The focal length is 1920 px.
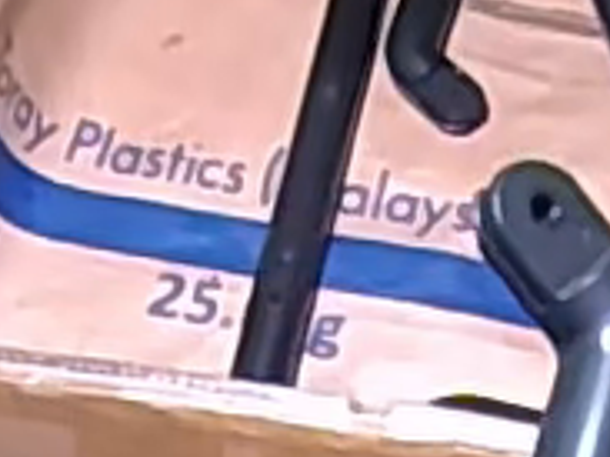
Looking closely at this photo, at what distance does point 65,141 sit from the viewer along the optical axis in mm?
763

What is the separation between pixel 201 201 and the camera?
74.9cm

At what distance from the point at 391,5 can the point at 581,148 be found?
0.097m

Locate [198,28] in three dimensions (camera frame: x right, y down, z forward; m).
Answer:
(-0.044, -0.082, 0.793)

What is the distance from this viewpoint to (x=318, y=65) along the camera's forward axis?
0.749 metres

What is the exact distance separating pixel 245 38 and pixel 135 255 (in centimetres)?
11.4

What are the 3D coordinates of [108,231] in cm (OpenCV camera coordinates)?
(-7.4, 0.1, 73.9)

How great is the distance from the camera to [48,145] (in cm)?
75.9

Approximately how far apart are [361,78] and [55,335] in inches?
6.01

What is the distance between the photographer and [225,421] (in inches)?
22.04

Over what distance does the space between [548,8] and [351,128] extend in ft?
0.338

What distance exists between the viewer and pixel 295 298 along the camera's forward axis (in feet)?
2.320

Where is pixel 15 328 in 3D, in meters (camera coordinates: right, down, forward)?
(-0.108, 0.037, 0.732)

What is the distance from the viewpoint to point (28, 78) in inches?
30.25

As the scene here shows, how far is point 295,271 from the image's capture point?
0.709m

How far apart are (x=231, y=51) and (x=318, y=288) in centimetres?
12.7

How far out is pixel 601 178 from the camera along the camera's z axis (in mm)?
743
